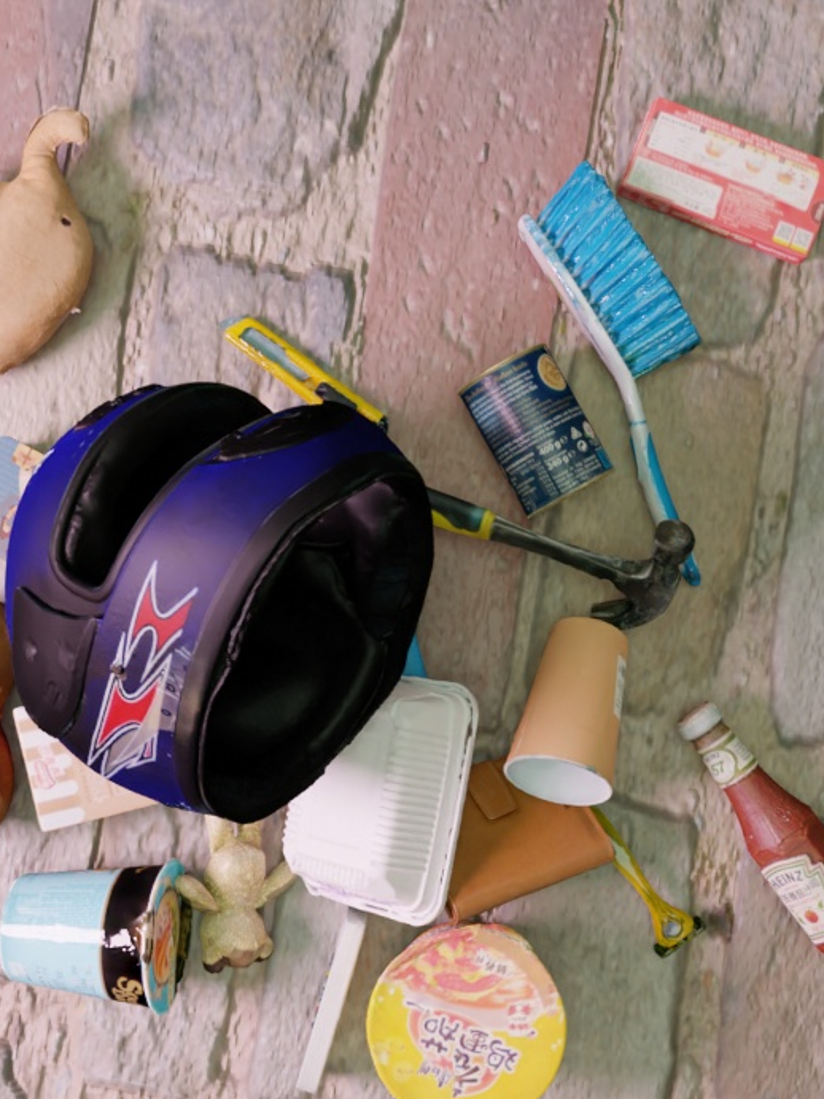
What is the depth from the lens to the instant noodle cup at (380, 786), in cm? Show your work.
Edges: (404, 677), (358, 911)
Real size across the line of sight ≈ 17.2 cm
Size in the image = sqrt((404 - 358)^2 + (911 - 677)^2) = 238 px
Focal length ≈ 1460 px
Depth = focal length * real size / size in the image = 1460 * 17.2 / 238 = 105.5 cm
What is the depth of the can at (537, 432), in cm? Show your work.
Edges: (501, 361), (574, 493)
Real size across the line of sight ≈ 11.2 cm
Size in the image = sqrt((574 - 501)^2 + (493 - 361)^2) = 151 px
Depth = focal length * real size / size in the image = 1460 * 11.2 / 151 = 108.3 cm
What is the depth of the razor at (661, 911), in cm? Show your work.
Edges: (591, 809), (699, 931)
Real size across the line of sight ≈ 12.2 cm
Size in the image = sqrt((699 - 591)^2 + (931 - 809)^2) = 163 px
Depth = focal length * real size / size in the image = 1460 * 12.2 / 163 = 109.3 cm
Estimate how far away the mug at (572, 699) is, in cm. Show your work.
Edges: (585, 616), (553, 803)
Real size across the line of sight ≈ 13.8 cm
Size in the image = sqrt((585 - 553)^2 + (803 - 616)^2) = 190 px
Depth = focal length * real size / size in the image = 1460 * 13.8 / 190 = 106.0 cm
